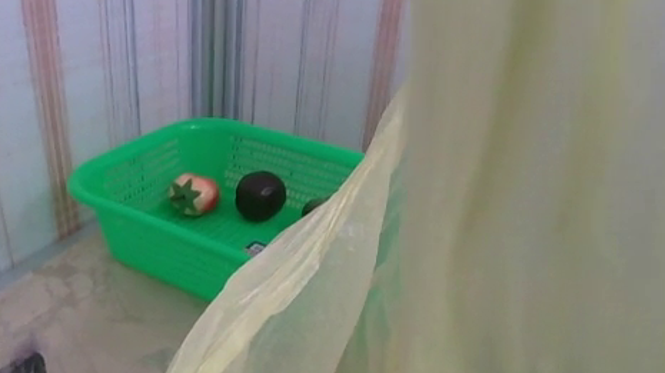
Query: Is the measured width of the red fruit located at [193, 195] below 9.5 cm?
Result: Yes
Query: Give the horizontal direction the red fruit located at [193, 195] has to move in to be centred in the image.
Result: Right
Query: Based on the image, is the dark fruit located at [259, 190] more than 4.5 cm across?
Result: Yes
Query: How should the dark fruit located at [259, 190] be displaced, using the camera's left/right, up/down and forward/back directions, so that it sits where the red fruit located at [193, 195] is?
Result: Left: 8 cm / down: 1 cm / forward: 1 cm
